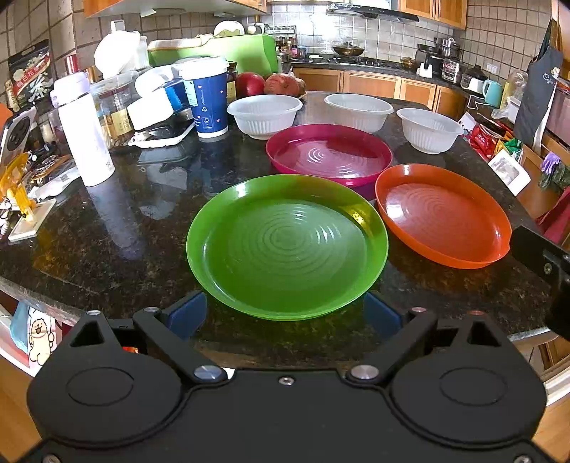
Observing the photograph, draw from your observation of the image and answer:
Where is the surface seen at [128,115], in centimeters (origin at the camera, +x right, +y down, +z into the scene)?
(-31.3, -22.9, 41.6)

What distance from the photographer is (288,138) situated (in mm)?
414

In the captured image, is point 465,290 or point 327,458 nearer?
point 327,458

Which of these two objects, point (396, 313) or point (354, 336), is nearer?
point (396, 313)

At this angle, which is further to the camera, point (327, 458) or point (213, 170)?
point (213, 170)

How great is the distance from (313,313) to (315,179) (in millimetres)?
165

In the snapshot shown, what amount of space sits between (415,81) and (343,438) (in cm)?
287.3

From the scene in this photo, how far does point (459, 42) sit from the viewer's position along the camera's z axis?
1956 mm

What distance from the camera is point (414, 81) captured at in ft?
6.919

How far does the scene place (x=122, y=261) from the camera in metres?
0.236

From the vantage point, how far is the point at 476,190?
29.8cm

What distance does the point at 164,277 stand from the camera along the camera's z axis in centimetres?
22.4

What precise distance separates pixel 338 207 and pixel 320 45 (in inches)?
118.80

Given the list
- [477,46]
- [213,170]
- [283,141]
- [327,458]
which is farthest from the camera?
[477,46]

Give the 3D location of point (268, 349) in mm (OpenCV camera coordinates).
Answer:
(-14, 84, 178)

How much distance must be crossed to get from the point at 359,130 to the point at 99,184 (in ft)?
1.481

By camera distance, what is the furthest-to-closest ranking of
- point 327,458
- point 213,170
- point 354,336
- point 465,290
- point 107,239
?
point 213,170, point 107,239, point 465,290, point 354,336, point 327,458

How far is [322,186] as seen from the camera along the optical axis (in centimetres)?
29.5

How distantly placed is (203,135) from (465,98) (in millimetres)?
2660

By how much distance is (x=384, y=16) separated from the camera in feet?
6.525

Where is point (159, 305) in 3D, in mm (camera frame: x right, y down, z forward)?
(-109, 62, 201)

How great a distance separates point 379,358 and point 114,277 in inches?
9.90

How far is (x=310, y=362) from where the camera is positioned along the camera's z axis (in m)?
0.170
